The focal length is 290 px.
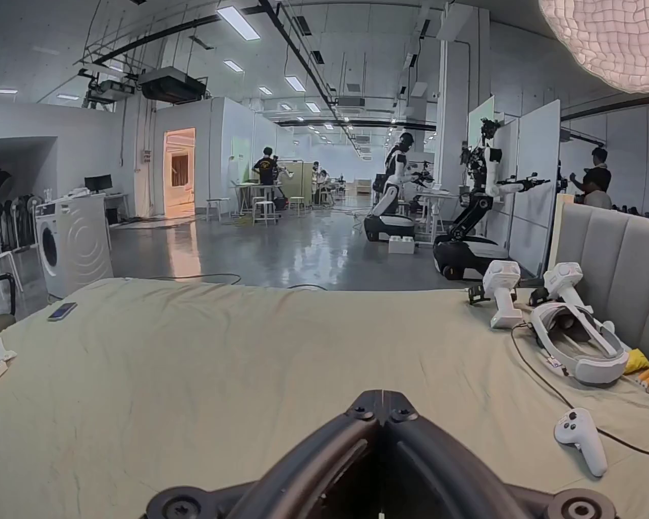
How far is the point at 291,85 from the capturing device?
647.4 centimetres

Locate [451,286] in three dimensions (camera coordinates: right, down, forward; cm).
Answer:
(108.3, 23.0, 229.8)

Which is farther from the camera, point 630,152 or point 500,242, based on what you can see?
point 630,152

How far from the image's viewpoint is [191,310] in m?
0.834

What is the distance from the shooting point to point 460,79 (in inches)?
183.45

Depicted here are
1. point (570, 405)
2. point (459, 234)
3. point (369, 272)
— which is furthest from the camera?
point (369, 272)

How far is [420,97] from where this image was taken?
6.048 m

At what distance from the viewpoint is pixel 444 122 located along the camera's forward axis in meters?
4.982

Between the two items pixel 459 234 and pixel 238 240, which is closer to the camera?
pixel 459 234

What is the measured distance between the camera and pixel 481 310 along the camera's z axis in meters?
0.788

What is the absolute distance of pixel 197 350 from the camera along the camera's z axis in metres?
0.626

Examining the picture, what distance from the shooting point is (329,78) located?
6.703 meters

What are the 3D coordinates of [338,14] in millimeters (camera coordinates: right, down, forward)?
(-10, -5406, 4944)

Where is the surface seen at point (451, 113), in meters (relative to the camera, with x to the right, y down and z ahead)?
(2.393, -2.972, 4.903)

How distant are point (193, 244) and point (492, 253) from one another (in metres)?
3.881

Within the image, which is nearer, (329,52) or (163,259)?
(163,259)

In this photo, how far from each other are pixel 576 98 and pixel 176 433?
8.907 m

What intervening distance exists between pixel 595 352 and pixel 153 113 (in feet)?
28.946

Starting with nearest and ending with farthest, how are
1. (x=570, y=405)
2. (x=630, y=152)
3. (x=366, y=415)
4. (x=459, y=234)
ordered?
1. (x=366, y=415)
2. (x=570, y=405)
3. (x=459, y=234)
4. (x=630, y=152)

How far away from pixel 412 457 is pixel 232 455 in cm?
40.4

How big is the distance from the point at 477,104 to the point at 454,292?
5.591 metres

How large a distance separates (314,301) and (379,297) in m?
0.210

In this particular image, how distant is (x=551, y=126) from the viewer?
1.873 m
